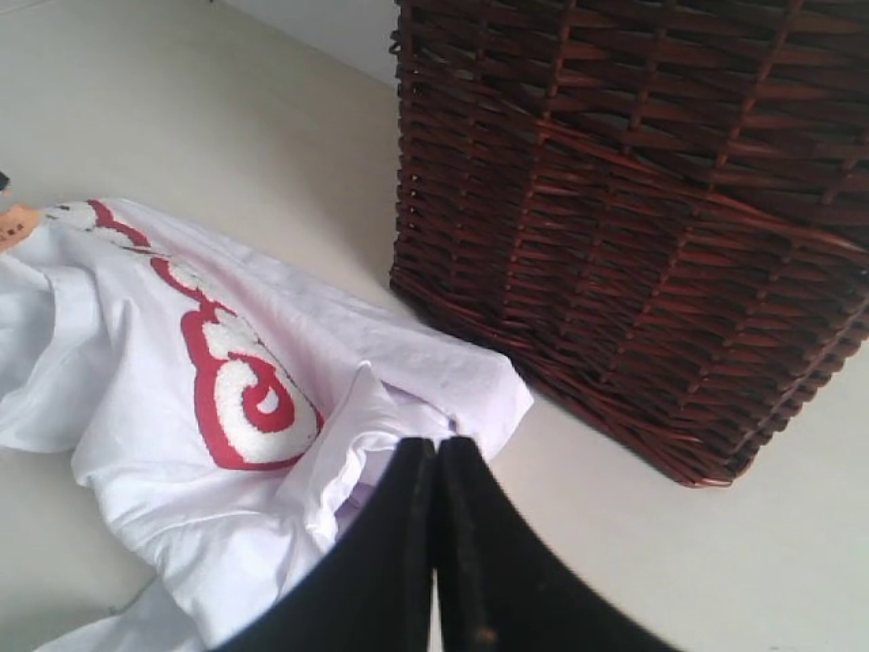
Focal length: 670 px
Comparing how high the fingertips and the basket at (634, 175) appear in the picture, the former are lower.
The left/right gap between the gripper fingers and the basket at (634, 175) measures 4 inches right.
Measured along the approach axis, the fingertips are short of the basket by 9 inches.
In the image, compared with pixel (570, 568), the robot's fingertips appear higher.
